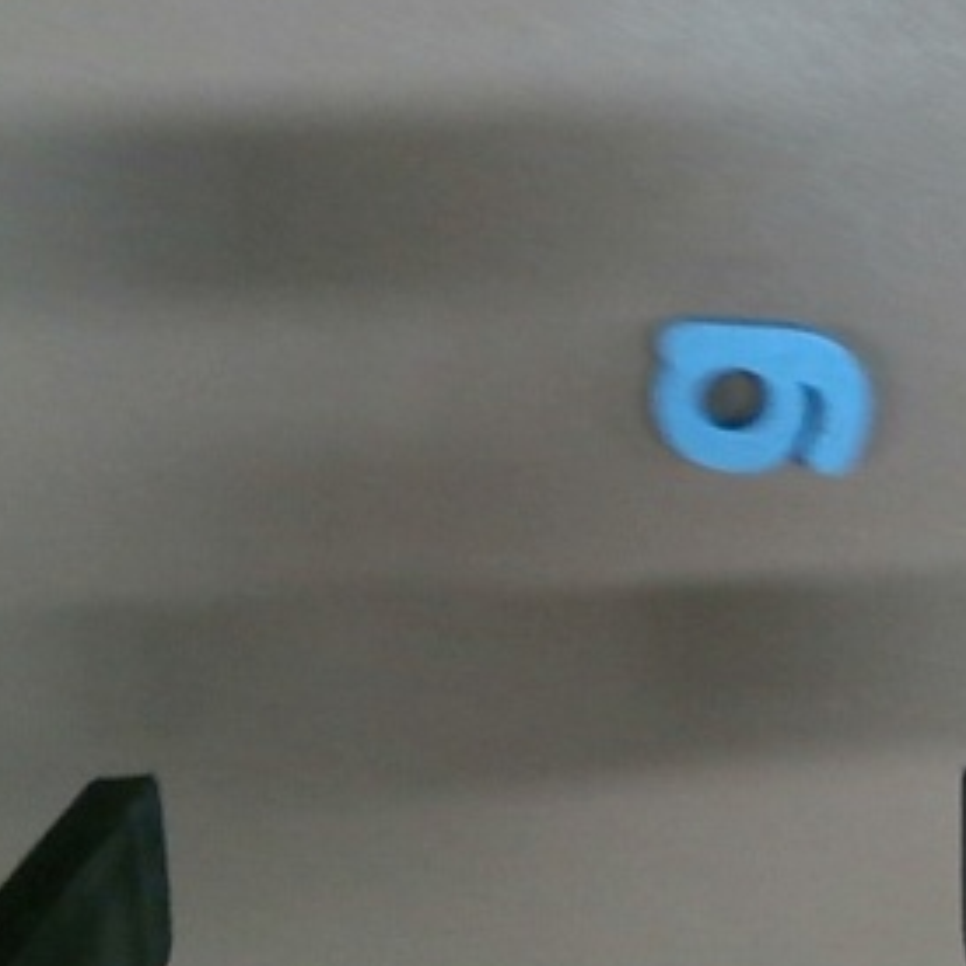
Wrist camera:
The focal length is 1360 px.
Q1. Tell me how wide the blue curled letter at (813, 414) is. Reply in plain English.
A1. Measured across, the blue curled letter at (813, 414) comes to 1.0 inches.

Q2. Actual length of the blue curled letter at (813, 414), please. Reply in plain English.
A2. The true length of the blue curled letter at (813, 414), not its pixel size, is 1.4 inches.

